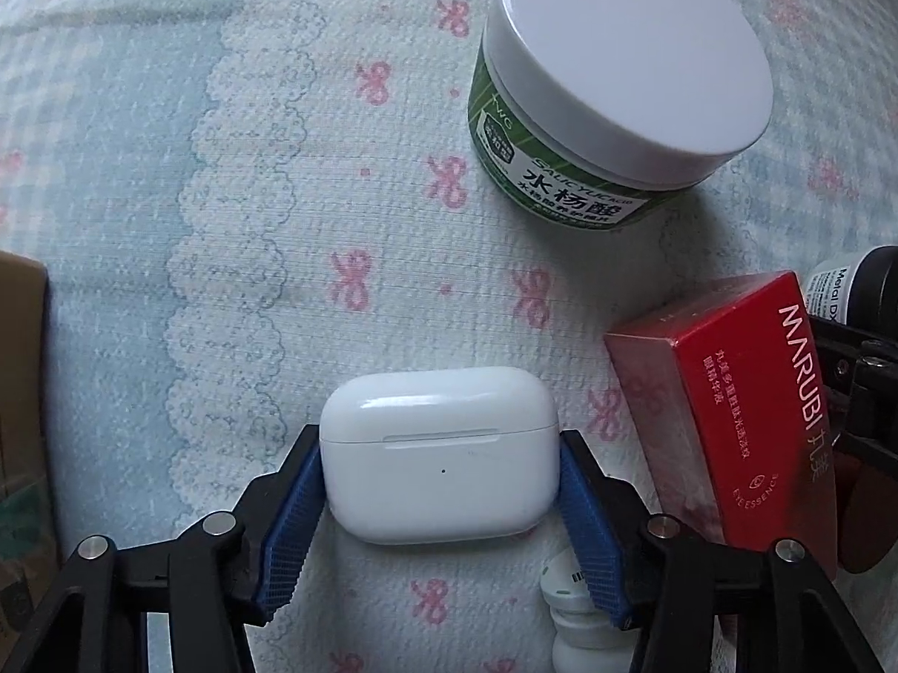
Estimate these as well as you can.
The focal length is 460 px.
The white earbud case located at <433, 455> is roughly 5.6 cm across.
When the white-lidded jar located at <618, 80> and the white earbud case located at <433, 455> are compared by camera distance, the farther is the white earbud case.
